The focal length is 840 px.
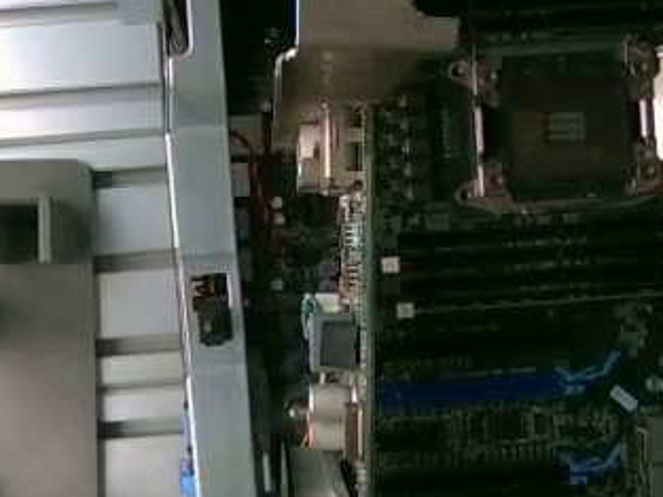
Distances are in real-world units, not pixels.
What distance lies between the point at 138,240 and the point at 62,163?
0.050 metres

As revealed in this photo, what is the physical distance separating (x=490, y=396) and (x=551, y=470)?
0.045 m

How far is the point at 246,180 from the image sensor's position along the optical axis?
35.2cm

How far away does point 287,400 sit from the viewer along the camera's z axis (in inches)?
14.73

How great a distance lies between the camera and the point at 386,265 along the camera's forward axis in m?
0.363

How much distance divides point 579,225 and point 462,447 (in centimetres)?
11.4

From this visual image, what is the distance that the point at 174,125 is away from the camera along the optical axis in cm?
22.8

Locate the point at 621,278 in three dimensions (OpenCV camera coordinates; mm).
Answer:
(132, 14, 388)

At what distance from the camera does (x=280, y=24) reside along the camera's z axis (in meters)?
0.380

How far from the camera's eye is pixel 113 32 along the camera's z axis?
0.394 metres

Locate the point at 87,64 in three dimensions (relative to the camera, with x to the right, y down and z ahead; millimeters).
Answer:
(-115, -86, 392)

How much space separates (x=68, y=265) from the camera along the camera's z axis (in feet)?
1.260

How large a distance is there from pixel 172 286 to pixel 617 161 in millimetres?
212

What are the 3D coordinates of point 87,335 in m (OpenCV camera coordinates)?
(-0.114, 0.041, 0.384)

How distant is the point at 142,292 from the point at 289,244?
0.075 meters

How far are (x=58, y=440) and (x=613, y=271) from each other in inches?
10.57

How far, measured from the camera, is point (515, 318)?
384mm

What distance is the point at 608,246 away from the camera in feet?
1.271
